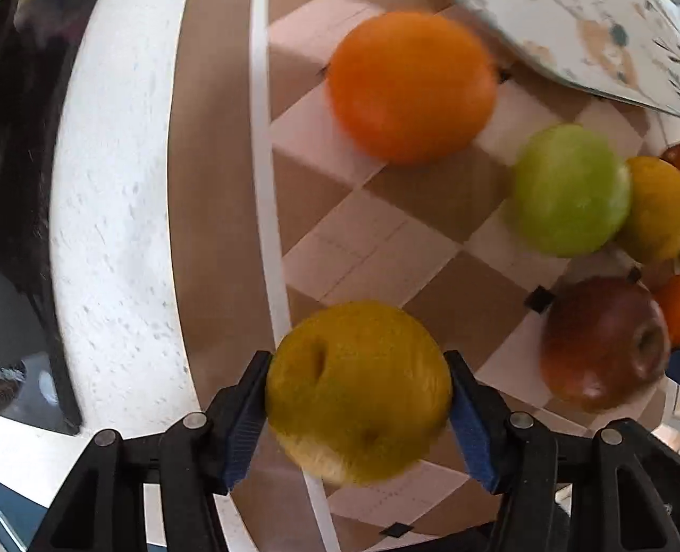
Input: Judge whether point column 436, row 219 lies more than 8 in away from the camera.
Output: no
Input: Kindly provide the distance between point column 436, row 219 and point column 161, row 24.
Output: 7.0 in
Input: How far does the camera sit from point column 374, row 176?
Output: Point column 374, row 176 sits about 4.8 in away.
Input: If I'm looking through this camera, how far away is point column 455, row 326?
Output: Depth: 4.9 in.
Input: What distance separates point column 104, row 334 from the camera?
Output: Roughly 4.8 in.
